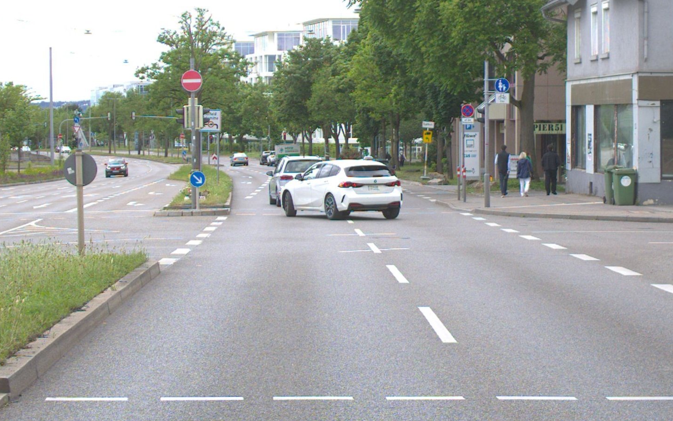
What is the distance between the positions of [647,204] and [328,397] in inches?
1354

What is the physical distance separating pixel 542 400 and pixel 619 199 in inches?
1384

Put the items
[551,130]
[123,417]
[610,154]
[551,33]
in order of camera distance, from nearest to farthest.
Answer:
[123,417]
[610,154]
[551,33]
[551,130]

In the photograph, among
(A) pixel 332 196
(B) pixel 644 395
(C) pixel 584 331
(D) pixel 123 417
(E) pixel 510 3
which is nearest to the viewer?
(D) pixel 123 417

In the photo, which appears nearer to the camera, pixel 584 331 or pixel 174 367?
pixel 174 367

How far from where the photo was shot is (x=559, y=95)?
7443 centimetres

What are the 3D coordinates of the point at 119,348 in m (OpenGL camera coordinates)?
(-1.72, -1.08, -12.64)

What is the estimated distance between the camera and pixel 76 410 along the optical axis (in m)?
9.63

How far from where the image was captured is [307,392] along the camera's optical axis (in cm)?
1043

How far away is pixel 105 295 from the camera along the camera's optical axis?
49.2 feet

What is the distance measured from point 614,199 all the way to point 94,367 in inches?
1425

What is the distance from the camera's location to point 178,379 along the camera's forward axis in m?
11.0

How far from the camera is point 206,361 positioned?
39.0 feet

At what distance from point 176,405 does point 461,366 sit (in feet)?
8.84

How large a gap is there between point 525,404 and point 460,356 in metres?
2.41

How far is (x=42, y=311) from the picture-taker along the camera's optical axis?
12.7 metres

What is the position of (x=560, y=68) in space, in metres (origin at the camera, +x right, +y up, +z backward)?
(8.51, 5.32, -60.69)

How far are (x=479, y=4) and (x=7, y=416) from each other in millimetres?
52193

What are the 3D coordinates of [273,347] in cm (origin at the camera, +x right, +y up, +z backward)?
(-50, -109, -1275)

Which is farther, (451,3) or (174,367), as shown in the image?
(451,3)

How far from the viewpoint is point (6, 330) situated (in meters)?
11.3

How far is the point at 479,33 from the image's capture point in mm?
59269
